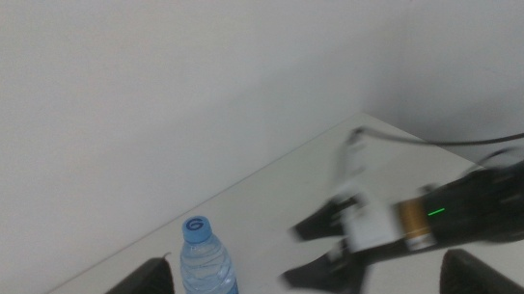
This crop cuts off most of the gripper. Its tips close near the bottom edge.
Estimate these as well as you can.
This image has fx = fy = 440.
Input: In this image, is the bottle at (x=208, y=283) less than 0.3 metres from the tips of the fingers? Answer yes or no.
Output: no
